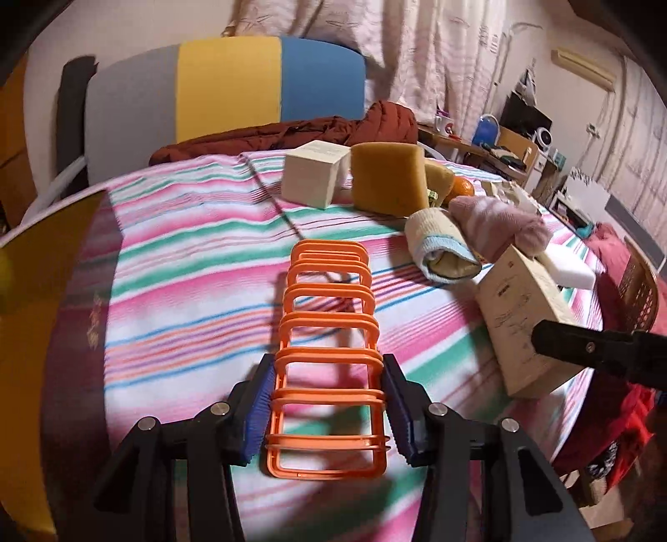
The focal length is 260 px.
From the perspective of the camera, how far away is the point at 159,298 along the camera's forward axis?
146mm

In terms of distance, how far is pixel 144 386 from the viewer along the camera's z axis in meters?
0.10

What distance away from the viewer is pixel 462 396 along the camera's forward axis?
125 mm

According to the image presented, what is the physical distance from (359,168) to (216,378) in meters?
0.21

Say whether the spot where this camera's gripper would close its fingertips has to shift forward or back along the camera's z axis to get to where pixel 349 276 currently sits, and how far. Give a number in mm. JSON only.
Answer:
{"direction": "forward", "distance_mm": 47}

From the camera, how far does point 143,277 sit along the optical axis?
15.6 cm

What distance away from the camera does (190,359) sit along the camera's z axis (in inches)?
4.80

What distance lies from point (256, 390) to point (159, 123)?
92.1 cm

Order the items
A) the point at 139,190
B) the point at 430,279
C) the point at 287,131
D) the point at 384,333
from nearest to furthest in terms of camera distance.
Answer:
the point at 384,333 → the point at 430,279 → the point at 139,190 → the point at 287,131

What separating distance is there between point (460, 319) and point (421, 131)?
1.03m

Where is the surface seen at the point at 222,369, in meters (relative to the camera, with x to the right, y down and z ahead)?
(-0.055, 0.040, 0.122)

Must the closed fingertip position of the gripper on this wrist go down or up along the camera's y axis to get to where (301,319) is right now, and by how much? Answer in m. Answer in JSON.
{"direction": "up", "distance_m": 0.022}

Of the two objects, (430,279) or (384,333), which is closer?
(384,333)

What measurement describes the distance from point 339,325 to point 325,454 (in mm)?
62

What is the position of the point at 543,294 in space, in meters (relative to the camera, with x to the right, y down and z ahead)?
(0.127, 0.001, 0.112)

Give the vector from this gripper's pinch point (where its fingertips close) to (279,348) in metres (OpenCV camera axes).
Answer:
(-0.026, -0.004, 0.006)

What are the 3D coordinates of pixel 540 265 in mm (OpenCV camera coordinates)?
(156, -20, 140)

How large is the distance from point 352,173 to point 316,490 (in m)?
0.25

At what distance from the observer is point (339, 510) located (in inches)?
3.20

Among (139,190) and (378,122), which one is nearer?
(139,190)

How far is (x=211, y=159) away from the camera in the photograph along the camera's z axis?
1.068ft

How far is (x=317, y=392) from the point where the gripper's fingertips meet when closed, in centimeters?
3.4

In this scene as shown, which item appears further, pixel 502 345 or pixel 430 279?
pixel 430 279

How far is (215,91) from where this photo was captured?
0.59m

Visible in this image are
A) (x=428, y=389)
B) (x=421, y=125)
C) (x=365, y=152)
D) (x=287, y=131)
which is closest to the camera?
(x=428, y=389)

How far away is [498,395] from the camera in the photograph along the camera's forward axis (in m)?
0.13

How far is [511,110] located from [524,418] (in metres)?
2.58
